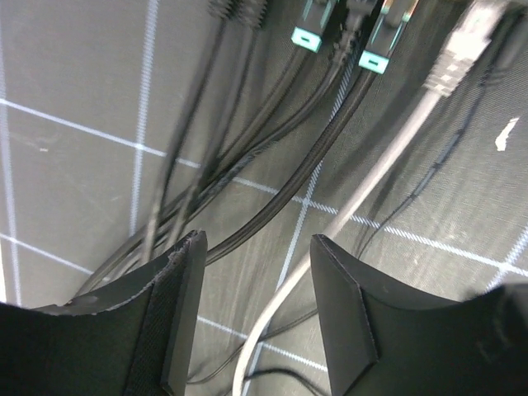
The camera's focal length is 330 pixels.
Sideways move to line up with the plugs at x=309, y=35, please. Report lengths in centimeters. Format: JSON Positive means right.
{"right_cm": 2.2}
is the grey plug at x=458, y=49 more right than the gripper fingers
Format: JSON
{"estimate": true}
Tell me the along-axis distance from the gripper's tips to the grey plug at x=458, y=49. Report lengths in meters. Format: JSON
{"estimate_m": 0.033}
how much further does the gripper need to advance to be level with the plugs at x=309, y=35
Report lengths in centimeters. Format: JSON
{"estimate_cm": 5.1}
